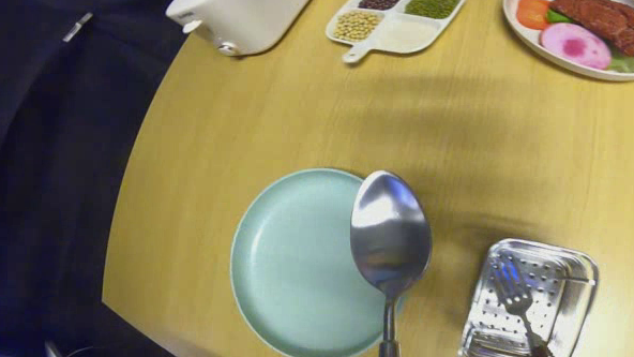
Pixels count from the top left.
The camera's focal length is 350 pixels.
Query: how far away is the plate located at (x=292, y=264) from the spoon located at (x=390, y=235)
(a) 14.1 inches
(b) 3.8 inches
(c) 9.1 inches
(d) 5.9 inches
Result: (c)
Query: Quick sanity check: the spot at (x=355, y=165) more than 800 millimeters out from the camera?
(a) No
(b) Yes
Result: (a)
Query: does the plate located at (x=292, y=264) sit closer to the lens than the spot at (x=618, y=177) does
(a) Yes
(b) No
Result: (b)
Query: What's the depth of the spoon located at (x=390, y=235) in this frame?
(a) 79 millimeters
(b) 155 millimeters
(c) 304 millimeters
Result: (b)
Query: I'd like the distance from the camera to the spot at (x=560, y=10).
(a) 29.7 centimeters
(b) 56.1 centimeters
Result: (a)
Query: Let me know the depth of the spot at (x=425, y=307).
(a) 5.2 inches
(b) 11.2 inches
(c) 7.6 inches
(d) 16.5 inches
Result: (b)
